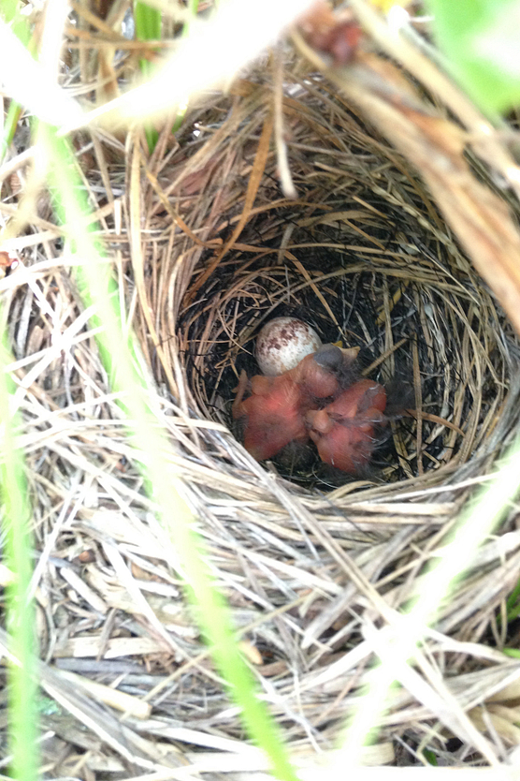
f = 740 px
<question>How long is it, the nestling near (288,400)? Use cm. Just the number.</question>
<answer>3.4</answer>
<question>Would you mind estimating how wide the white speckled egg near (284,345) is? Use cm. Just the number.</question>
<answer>1.6</answer>
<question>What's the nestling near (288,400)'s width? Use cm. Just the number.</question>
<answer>2.2</answer>
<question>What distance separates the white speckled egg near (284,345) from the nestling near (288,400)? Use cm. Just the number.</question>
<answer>1.7</answer>
